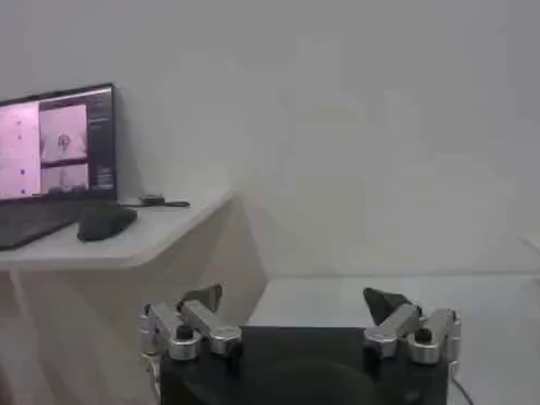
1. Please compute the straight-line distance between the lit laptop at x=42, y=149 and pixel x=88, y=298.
14.7 inches.
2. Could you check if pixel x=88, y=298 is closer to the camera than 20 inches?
Nope.
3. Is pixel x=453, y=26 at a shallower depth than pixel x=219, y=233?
Yep.
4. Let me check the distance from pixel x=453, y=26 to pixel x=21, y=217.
33.0 inches.
